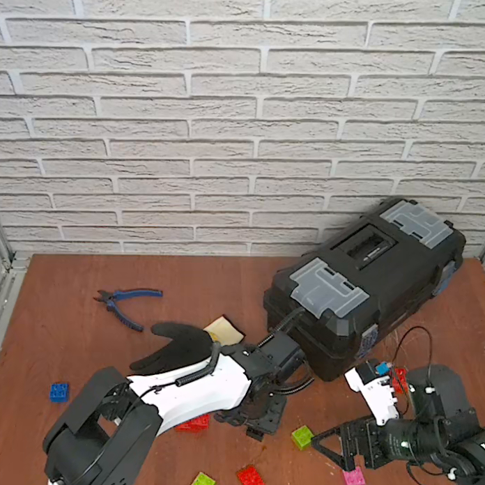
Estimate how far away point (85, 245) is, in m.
1.25
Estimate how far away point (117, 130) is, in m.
1.02
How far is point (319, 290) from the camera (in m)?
0.93
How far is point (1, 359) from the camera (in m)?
1.05
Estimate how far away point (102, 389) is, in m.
0.54
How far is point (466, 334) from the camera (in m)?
1.10
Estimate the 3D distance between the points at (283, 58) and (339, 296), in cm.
43.9
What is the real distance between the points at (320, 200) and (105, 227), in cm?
50.8
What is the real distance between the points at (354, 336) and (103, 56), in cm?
67.1
